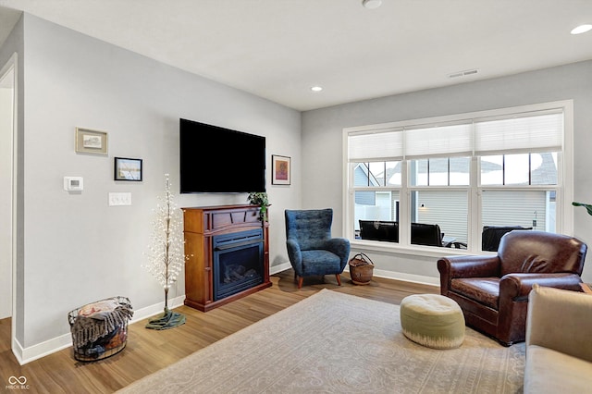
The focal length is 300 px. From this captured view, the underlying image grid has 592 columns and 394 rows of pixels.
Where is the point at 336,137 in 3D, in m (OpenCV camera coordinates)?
(0.67, -1.00, 5.09)

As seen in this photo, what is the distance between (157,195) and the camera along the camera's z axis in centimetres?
331

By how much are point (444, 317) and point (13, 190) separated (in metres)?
3.70

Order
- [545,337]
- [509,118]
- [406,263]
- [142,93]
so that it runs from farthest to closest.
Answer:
1. [406,263]
2. [509,118]
3. [142,93]
4. [545,337]

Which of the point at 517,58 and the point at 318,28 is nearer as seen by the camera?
the point at 318,28

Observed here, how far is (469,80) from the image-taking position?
388 cm

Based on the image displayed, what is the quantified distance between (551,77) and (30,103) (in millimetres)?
5193

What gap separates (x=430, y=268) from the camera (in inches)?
167

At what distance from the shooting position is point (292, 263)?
404cm

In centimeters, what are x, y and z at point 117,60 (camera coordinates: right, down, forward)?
(-173, -133, 295)

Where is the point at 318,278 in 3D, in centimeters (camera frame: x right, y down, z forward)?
(34, 122, 455)

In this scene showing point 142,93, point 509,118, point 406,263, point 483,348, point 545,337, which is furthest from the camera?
point 406,263

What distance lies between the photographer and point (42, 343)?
2465mm

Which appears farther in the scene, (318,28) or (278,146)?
(278,146)

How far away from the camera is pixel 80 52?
2.70 meters

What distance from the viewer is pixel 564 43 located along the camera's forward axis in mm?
2918

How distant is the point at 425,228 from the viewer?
14.3 feet

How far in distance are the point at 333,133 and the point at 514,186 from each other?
265 cm

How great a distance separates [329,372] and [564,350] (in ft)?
4.64

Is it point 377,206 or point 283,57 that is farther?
point 377,206

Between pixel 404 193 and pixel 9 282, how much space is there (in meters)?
4.90

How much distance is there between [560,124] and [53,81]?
5.17 meters

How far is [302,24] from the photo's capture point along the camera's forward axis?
2.58m
